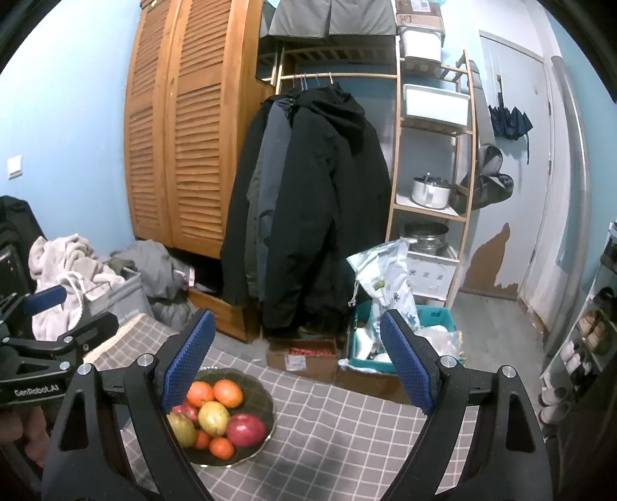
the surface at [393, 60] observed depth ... 0.720 m
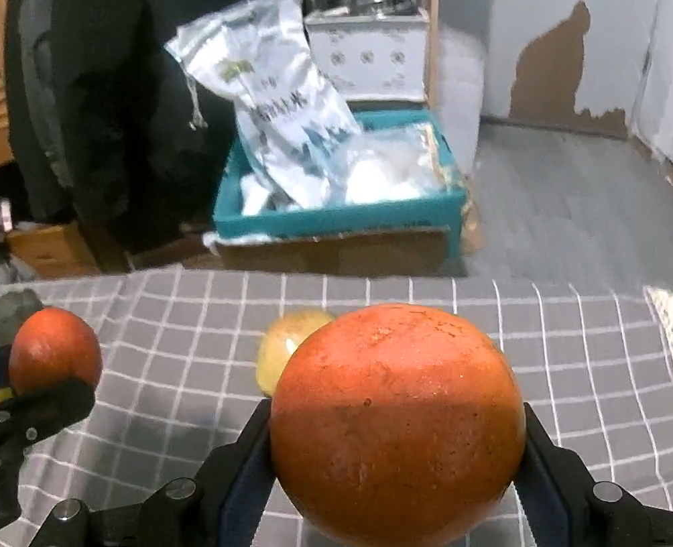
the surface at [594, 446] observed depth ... 0.261 m
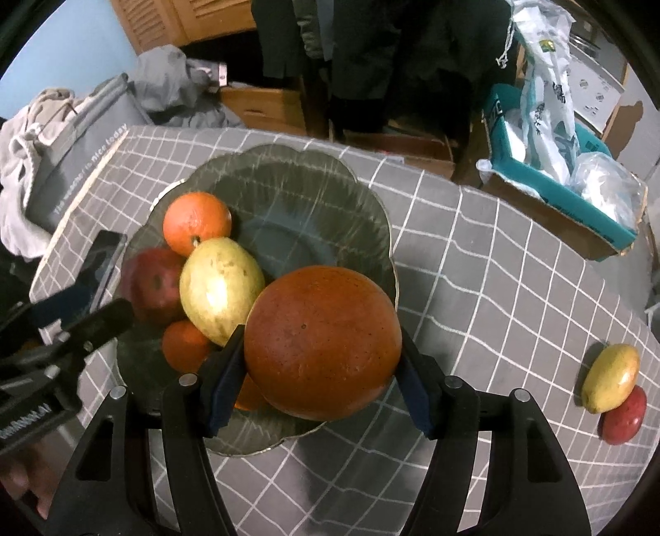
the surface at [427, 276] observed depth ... 0.175 m
